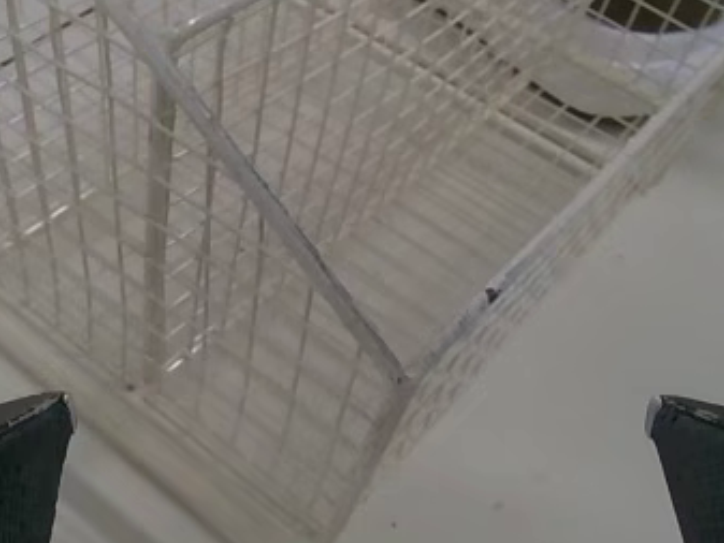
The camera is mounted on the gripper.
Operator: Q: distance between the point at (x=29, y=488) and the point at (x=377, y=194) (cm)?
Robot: 27.0
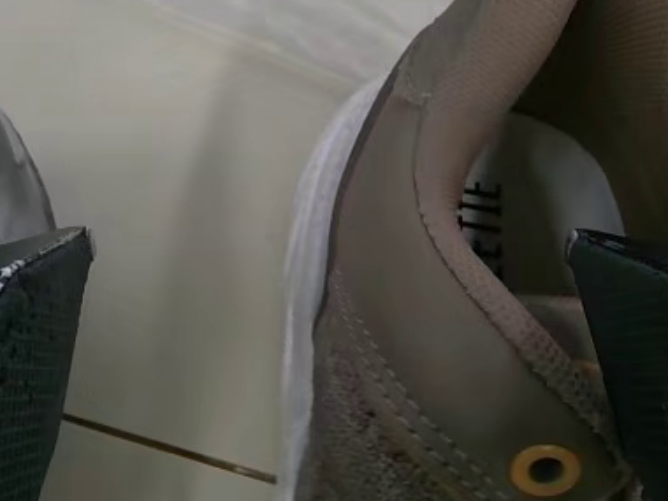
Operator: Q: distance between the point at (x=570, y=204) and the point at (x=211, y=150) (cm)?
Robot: 10.8
